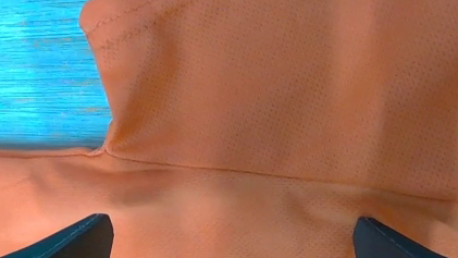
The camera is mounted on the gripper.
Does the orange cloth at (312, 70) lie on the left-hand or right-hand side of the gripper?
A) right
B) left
A
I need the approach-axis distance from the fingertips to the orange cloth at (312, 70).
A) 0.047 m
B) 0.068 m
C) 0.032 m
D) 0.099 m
C
